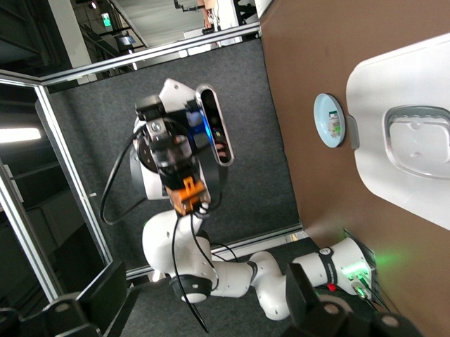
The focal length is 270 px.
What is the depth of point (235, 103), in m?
1.558
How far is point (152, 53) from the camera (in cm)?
141.1
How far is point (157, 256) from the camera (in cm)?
61.3
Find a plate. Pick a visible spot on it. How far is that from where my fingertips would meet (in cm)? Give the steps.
Where the fingertips would meet: at (208, 268), depth ≈ 16.4 cm
Plate: at (328, 115), depth ≈ 89.1 cm
Ahead = object depth − fingertip depth = 89.1 − 16.4 = 72.7 cm
Right of the fingertips ≈ 34.6 cm
Down from the fingertips ≈ -23.8 cm
Distance = √(ahead² + right² + down²) = √(72.7² + 34.6² + (-23.8)²) = 84.0 cm
